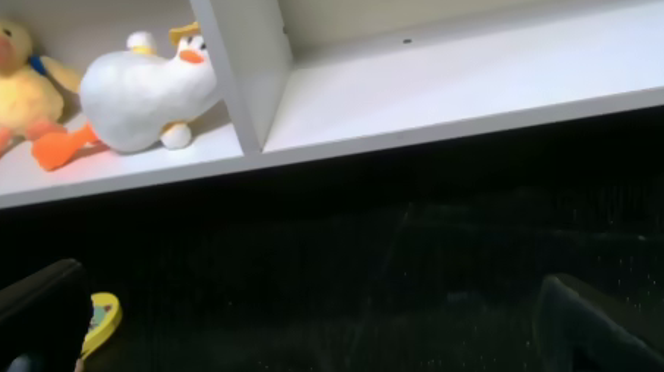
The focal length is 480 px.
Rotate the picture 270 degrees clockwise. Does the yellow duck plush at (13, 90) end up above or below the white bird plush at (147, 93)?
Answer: below
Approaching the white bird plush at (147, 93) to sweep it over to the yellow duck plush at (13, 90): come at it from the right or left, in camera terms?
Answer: right
